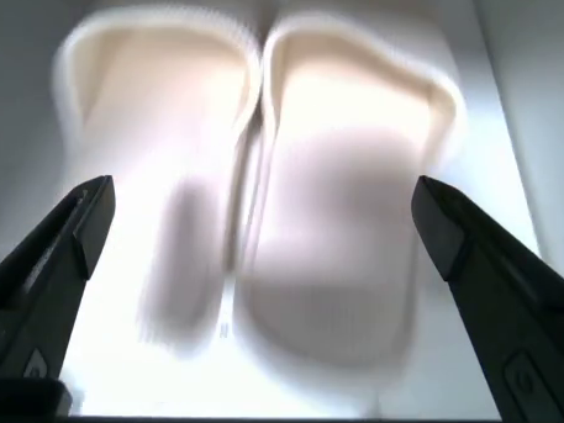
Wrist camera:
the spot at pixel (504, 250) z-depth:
95 mm.
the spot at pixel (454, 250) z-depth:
108 mm.
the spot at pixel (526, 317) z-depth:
84 mm.
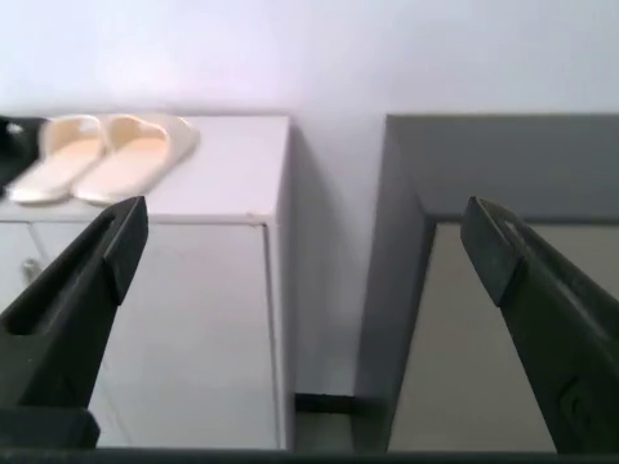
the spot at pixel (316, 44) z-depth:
625 mm.
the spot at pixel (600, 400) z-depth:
76 mm.
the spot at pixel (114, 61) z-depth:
623 mm.
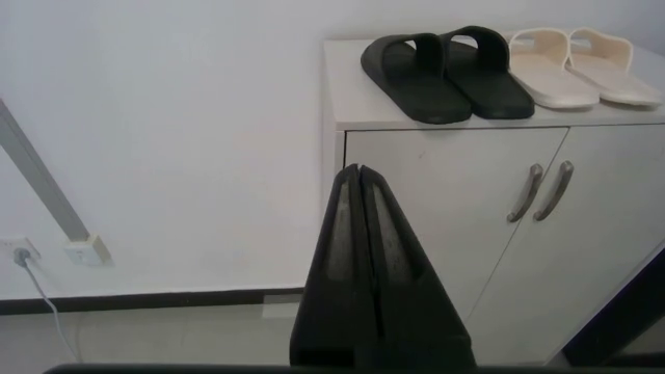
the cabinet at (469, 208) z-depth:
423 mm.
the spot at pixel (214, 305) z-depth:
969 mm.
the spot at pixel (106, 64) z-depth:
550 mm.
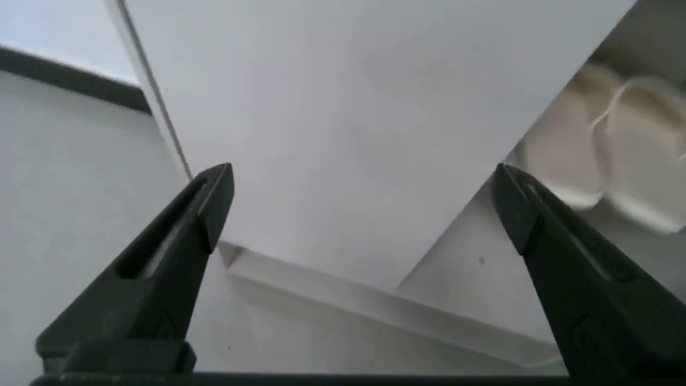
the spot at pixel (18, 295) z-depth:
552 mm.
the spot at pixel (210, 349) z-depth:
526 mm.
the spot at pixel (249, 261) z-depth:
589 mm.
